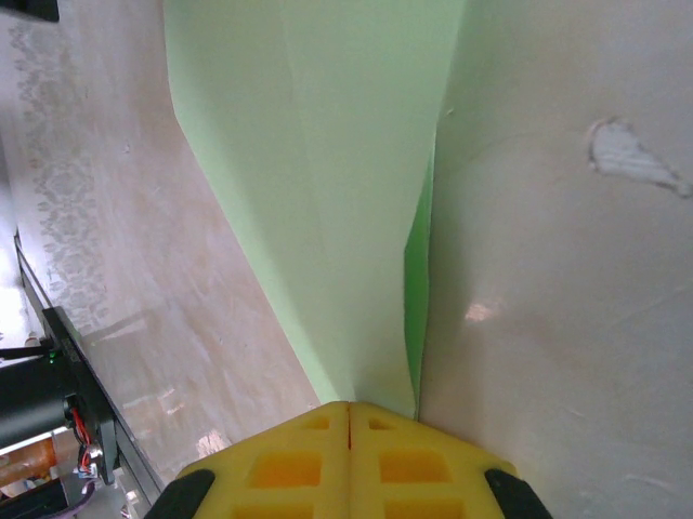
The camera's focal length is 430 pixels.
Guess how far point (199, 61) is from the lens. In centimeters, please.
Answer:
11.9
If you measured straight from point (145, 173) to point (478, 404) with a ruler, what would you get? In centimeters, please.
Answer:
15.0
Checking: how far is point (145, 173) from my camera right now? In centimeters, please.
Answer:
16.5
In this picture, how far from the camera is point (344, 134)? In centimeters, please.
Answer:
8.3
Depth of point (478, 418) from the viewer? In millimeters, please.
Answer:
72
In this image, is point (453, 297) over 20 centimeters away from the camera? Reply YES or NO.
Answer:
NO
